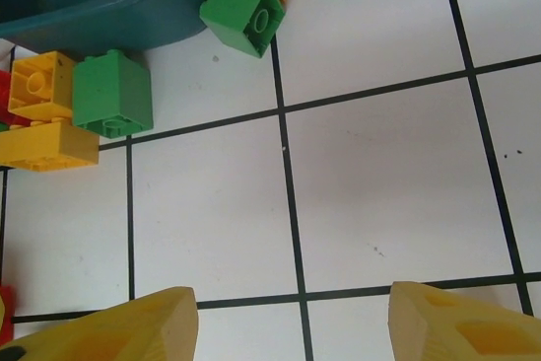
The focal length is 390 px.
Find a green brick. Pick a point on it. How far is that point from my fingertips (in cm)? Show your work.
Where the fingertips would meet: at (291, 305), depth ≈ 9.3 cm
Green brick: at (110, 84), depth ≈ 21.6 cm
Ahead = object depth - fingertip depth = 21.6 - 9.3 = 12.3 cm
Right of the fingertips ≈ -9.8 cm
Down from the fingertips ≈ -7.8 cm
Straight-line distance = √(ahead² + right² + down²) = √(12.3² + (-9.8)² + (-7.8)²) = 17.6 cm
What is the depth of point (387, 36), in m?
0.210
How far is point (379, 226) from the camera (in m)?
0.192
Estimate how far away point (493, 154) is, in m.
0.184
